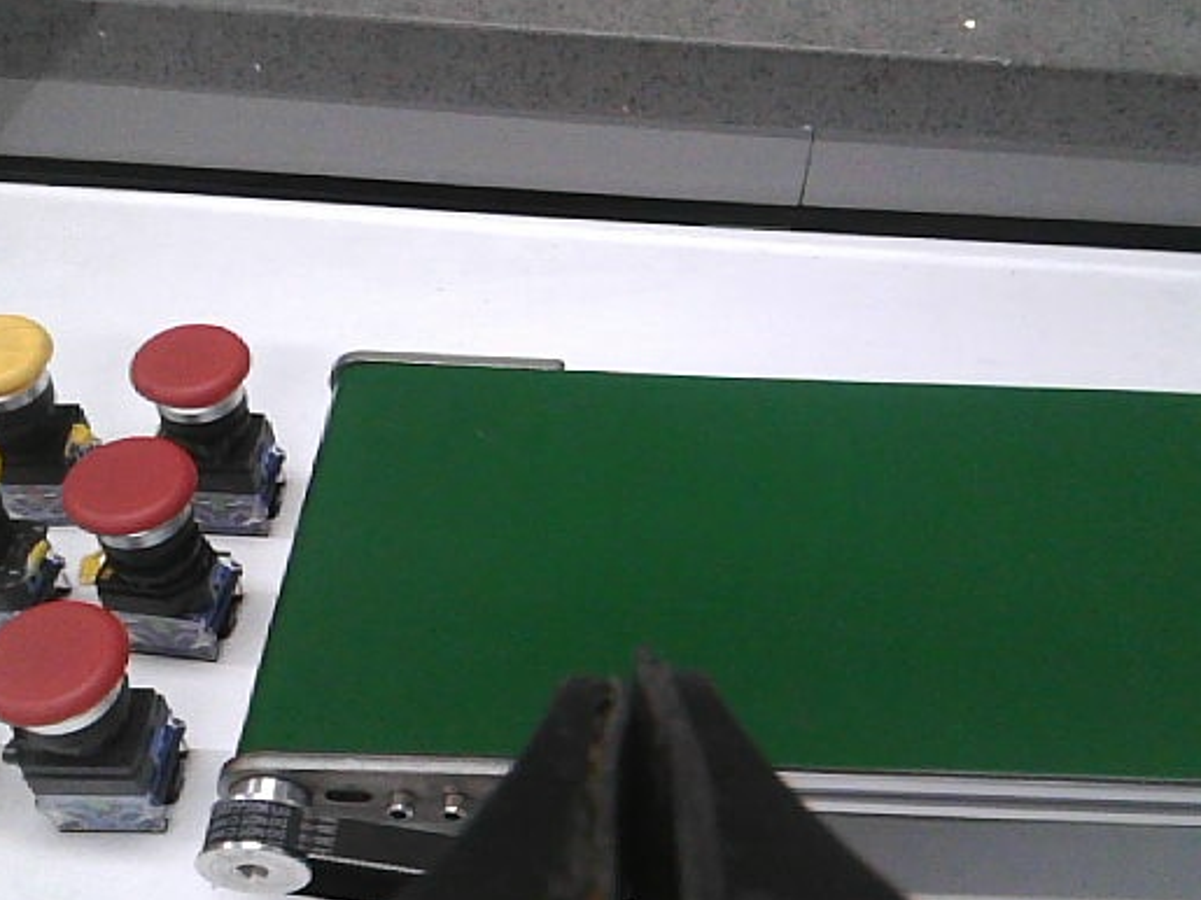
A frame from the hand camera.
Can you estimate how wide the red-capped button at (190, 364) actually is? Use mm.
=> 37
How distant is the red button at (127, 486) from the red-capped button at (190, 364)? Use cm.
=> 5
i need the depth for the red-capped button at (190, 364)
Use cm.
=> 38
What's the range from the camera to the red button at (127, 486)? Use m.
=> 0.34
